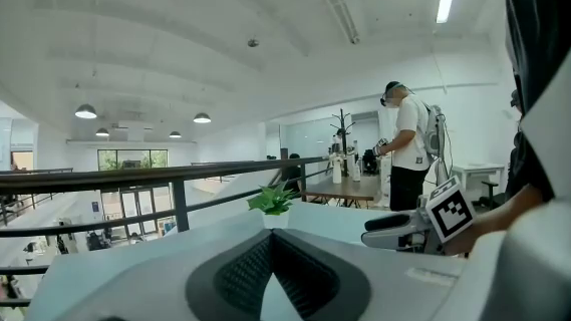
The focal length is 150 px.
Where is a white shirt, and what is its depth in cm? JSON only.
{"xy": [409, 162], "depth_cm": 104.4}
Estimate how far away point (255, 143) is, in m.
4.701
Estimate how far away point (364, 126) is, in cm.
432.1
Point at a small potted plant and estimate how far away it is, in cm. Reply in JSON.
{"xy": [274, 203], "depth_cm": 52.8}
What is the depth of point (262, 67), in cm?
413.2
